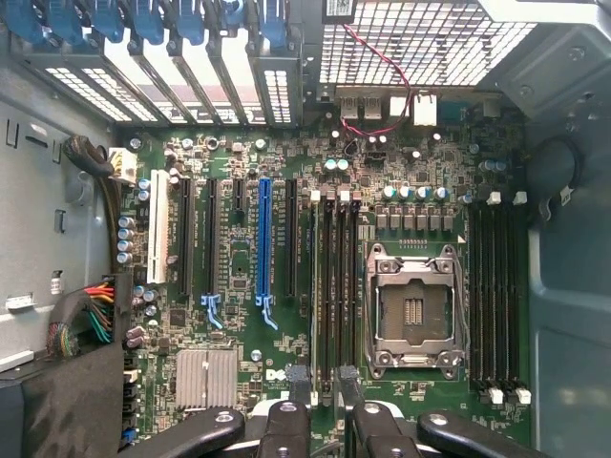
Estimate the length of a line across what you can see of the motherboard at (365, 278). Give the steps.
Actual span ≈ 30.8 cm
Edge pixels: (135, 284), (526, 275)
Span in the image = √((526 − 135)² + (284 − 275)²) = 391 px
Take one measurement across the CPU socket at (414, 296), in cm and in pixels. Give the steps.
Actual span ≈ 8.4 cm
Edge pixels: (414, 257), (414, 367)
Span in the image = 367 − 257 = 110 px
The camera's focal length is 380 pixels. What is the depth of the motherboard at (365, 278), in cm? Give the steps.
Depth = focal length × actual span ÷ span in the image = 380 × 30.8 ÷ 391 = 29.9 cm
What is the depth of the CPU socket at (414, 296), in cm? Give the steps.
Depth = focal length × actual span ÷ span in the image = 380 × 8.4 ÷ 110 = 29.0 cm
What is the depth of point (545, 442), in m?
0.273
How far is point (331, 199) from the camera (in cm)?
28.0
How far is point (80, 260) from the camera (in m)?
0.259
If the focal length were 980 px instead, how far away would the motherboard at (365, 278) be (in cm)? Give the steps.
Depth = focal length × actual span ÷ span in the image = 980 × 30.8 ÷ 391 = 77.2 cm
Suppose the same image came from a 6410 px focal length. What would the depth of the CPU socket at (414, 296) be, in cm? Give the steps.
Depth = focal length × actual span ÷ span in the image = 6410 × 8.4 ÷ 110 = 489.5 cm
